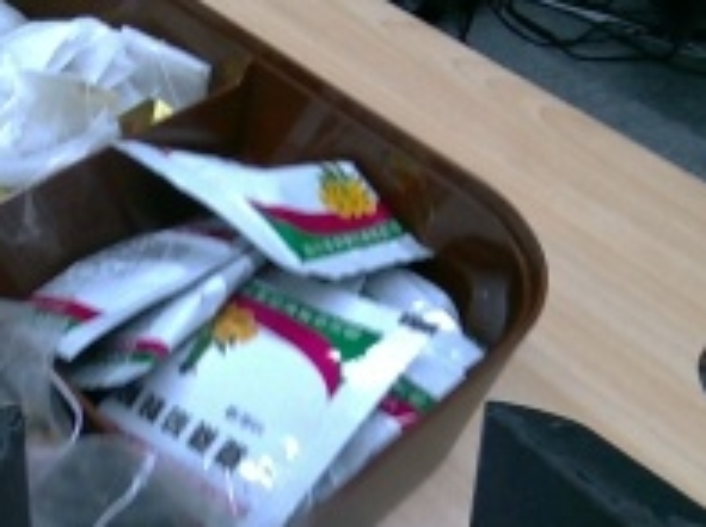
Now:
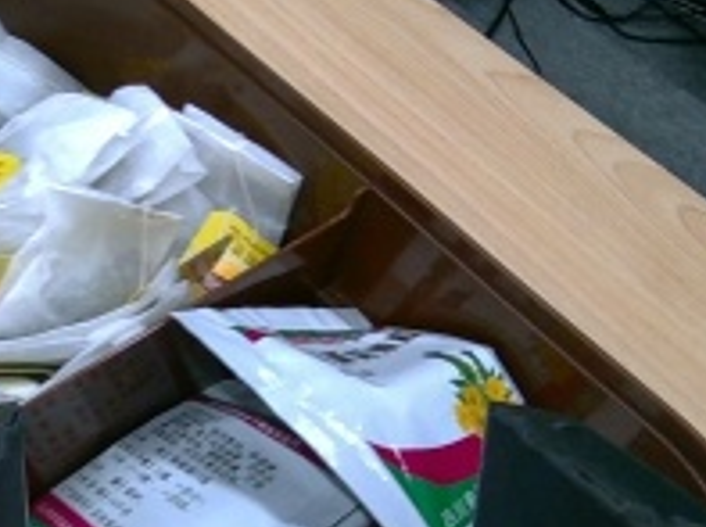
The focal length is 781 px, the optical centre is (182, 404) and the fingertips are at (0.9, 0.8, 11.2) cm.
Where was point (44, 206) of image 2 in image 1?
[13, 83]
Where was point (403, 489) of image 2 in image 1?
[275, 229]
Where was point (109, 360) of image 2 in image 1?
[62, 173]
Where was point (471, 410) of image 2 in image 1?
[331, 197]
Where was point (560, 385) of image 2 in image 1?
[411, 187]
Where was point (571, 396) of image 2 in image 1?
[419, 195]
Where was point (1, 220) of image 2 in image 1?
out of view
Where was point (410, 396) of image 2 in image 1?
[282, 178]
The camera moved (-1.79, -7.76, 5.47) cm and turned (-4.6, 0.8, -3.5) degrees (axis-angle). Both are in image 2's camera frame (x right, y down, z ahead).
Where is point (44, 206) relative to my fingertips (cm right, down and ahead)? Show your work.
Match in image 1: (13, 83)
Lens distortion: small
Corrected for the turn = (13, 83) rotated by (4.6, -0.8, 3.5) degrees = (18, -5)
Shift in y = -5 − 206 = -211 px
Pixels from centre = -5 − 404 = -409 px
Depth = (focal length × move down − pixels from centre × move ahead) / shift = (781 × (-7.76) − (-409) × 5.47) / (-211) = (-6060.56 − (-2237.23)) / (-211) = -3823.33 / (-211) = 18.1 cm
Right of the camera = (x − centre x) × depth / focal length = (44 − 182) × 18.1 / 781 = -3.2 cm
Down from the camera = (y − centre y) × depth / focal length = (206 − 404) × 18.1 / 781 = -4.6 cm
Offset = (right, down, depth) − fingertips = (-3.2, -4.6, 18.1) − (0.9, 0.8, 11.2) = (-4.1, -5.4, 6.9) cm
Between the fingers? no
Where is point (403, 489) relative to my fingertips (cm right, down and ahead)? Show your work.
Match in image 1: (275, 229)
Lens distortion: small
Corrected for the turn = (275, 229) rotated by (4.6, -0.8, 3.5) degrees = (278, 168)
Shift in y = 168 − 489 = -321 px
Pixels from centre = 168 − 404 = -236 px
Depth = (focal length × move down − pixels from centre × move ahead) / shift = (781 × (-7.76) − (-236) × 5.47) / (-321) = (-6060.56 − (-1290.92)) / (-321) = -4769.64 / (-321) = 14.9 cm
Right of the camera = (x − centre x) × depth / focal length = (403 − 182) × 14.9 / 781 = 4.2 cm
Down from the camera = (y − centre y) × depth / focal length = (489 − 404) × 14.9 / 781 = 1.6 cm
Offset = (right, down, depth) − fingertips = (4.2, 1.6, 14.9) − (0.9, 0.8, 11.2) = (3.3, 0.8, 3.7) cm
Between the fingers? no
